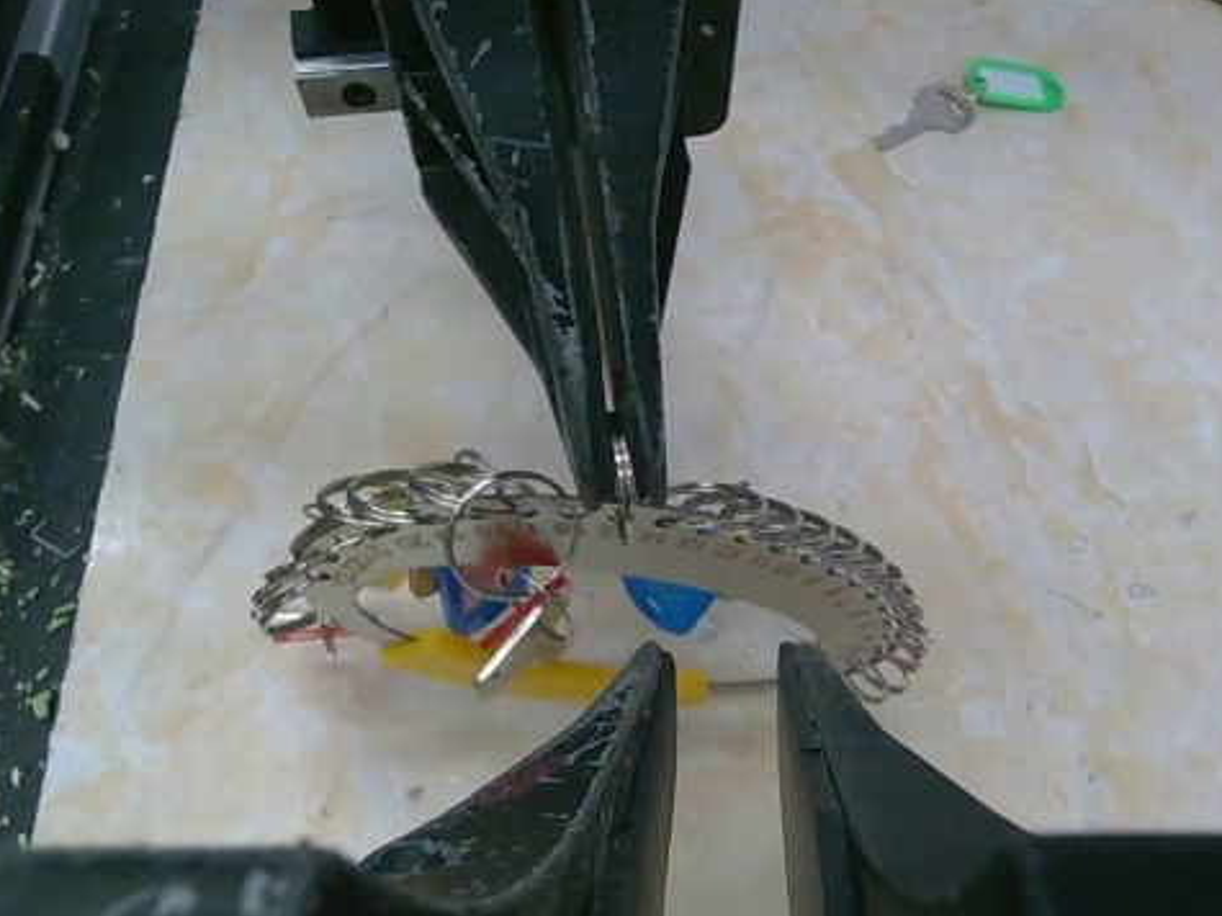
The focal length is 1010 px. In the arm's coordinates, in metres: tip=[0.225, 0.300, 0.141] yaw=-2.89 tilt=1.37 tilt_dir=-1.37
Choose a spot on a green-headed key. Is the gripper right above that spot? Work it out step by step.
Green-headed key: at (1004, 86)
Where the gripper would land: (619, 844)
Gap right in the picture ≈ 0.141 m
Gap up in the picture ≈ 0.315 m
Picture right, in the arm's axes = (cos(yaw), sin(yaw)) = (cos(-2.89), sin(-2.89)) = (-0.969, -0.249)
Picture up, in the arm's axes = (-sin(yaw), cos(yaw)) = (0.249, -0.969)
Move = gap right · picture right + gap up · picture up = 0.141 · (-0.969, -0.249) + 0.315 · (0.249, -0.969) = (-0.058, -0.340) m
New position = tip + move = (0.225, 0.300) + (-0.058, -0.340) = (0.167, -0.040) m
Length of the move = √((-0.058)² + (-0.340)²) = 0.345 m
Lined up (within 0.02 m)? 0.345 ≥ 0.02, so no
